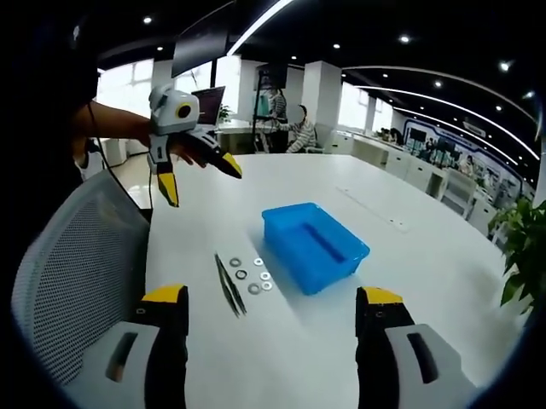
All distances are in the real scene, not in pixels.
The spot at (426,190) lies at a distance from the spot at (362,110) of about 4.1 m.
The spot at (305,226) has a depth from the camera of 0.4 m.
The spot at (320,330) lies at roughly 0.2 m from the camera.
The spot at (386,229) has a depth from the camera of 0.4 m.
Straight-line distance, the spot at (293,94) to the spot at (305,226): 4.7 m.
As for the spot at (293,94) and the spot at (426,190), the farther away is the spot at (293,94).
